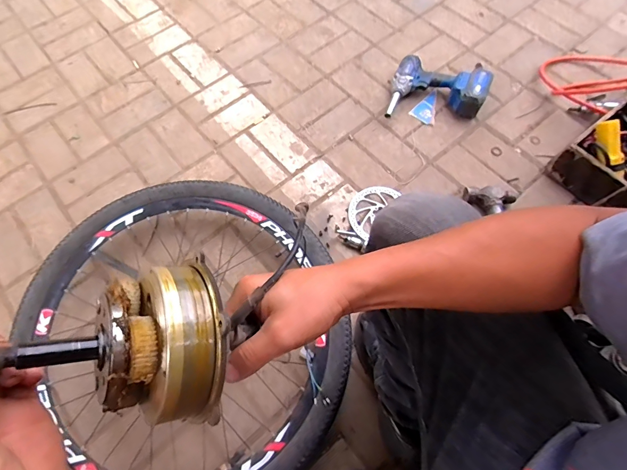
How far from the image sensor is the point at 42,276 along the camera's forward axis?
2.176 feet

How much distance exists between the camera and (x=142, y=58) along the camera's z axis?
1.037 m

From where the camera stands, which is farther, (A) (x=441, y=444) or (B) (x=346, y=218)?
(B) (x=346, y=218)

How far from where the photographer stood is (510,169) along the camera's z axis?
0.946 meters

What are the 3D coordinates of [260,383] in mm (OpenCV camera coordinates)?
(-109, 299, 711)

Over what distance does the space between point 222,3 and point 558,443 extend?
4.420 ft

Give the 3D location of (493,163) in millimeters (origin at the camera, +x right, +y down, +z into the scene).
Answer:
(447, -181, 950)

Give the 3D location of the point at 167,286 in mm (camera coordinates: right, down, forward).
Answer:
(-91, 32, 215)

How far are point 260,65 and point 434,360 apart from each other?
957mm

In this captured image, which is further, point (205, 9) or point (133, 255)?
point (205, 9)

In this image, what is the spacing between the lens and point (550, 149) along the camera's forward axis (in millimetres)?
961

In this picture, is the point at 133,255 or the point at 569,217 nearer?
the point at 569,217

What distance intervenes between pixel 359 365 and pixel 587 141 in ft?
2.335

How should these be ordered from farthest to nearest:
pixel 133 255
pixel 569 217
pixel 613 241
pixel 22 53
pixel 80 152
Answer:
pixel 22 53 > pixel 80 152 > pixel 133 255 > pixel 569 217 > pixel 613 241

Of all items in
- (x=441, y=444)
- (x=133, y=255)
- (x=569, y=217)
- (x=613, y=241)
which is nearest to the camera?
(x=613, y=241)

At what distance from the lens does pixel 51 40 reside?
3.452 ft

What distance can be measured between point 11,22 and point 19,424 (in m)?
1.435

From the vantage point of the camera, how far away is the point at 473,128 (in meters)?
0.987

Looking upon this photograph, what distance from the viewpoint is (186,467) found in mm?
626

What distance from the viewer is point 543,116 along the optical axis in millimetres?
1004

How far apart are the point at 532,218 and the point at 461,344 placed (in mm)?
140

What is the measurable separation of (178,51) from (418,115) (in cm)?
73.8

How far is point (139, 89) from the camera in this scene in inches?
39.19
